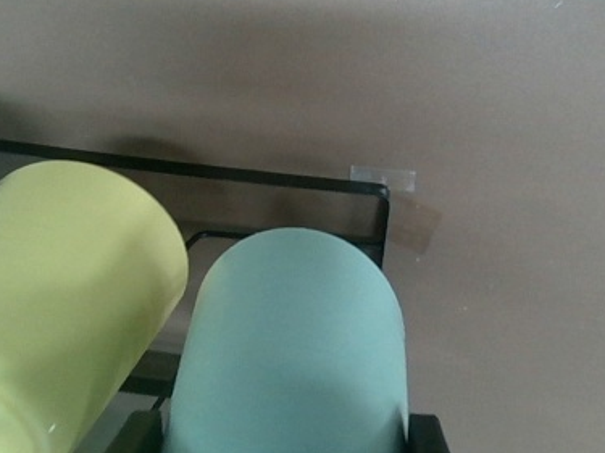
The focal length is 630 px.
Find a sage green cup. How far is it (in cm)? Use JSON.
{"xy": [279, 426], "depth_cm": 12.3}
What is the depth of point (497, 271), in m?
0.30
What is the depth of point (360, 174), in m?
0.29
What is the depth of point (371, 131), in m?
0.28
